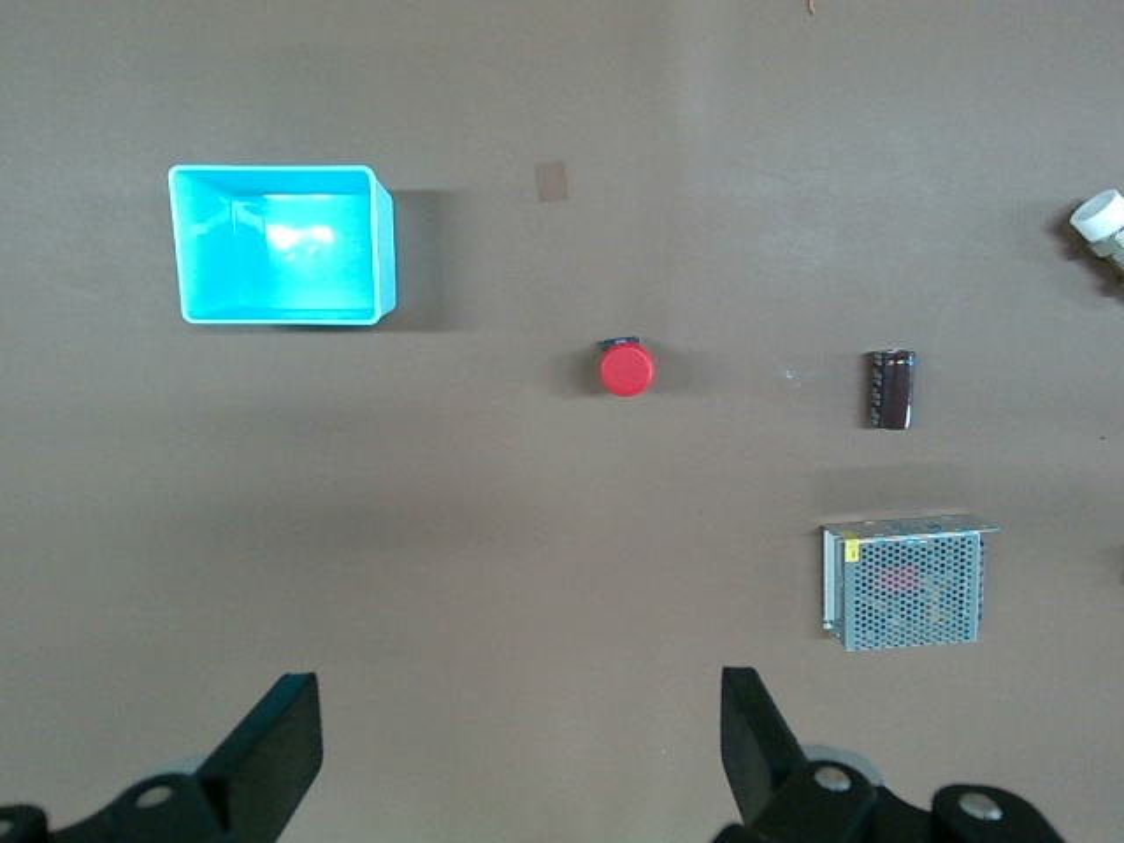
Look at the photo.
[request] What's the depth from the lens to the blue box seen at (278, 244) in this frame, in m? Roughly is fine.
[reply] Around 0.54 m.
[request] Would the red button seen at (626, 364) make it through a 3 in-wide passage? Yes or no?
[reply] Yes.
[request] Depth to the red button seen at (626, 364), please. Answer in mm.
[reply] Around 484 mm.
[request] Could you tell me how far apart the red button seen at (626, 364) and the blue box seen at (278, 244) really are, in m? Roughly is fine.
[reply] Around 0.30 m.
